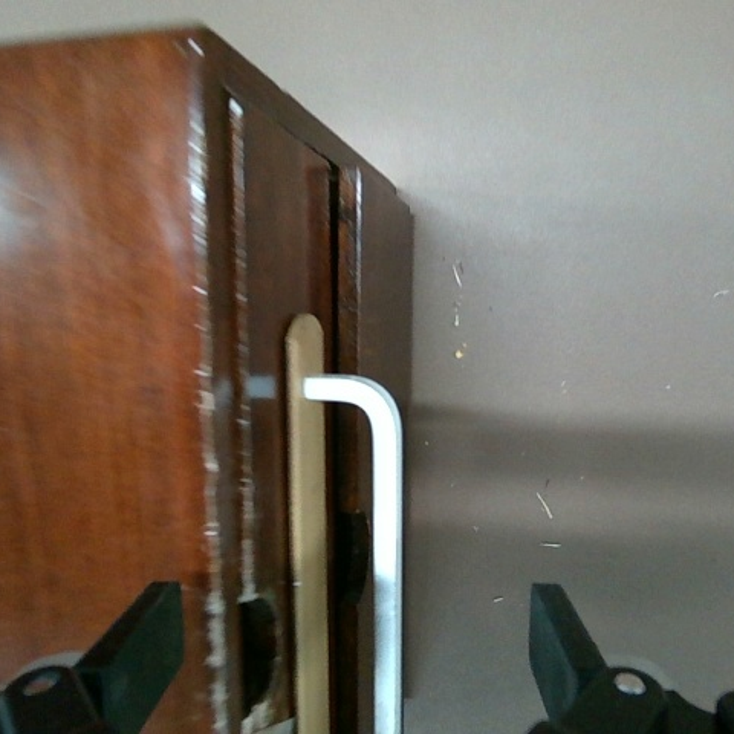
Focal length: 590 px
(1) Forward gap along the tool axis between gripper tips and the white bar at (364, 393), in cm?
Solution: I'd say 3.7 centimetres.
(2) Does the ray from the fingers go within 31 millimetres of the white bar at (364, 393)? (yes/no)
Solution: no
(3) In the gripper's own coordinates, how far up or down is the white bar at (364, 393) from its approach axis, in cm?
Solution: Go 5.3 centimetres up.
